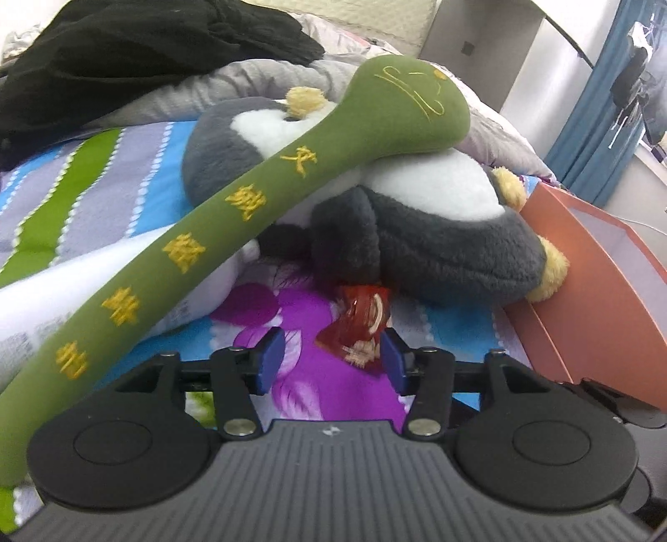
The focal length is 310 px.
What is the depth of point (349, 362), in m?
0.194
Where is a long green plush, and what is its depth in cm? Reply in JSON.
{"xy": [399, 106], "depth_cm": 18.7}
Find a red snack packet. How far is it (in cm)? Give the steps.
Pixel: (353, 337)
Endpoints: (347, 361), (359, 285)
Span in the image = √((359 − 347)² + (361 − 285)²) = 77 px
Real span ≈ 5.1 cm
Depth = focal length × real span / span in the image = 310 × 5.1 / 77 = 20.5 cm
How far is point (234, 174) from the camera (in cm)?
18.0
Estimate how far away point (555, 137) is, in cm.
177.2
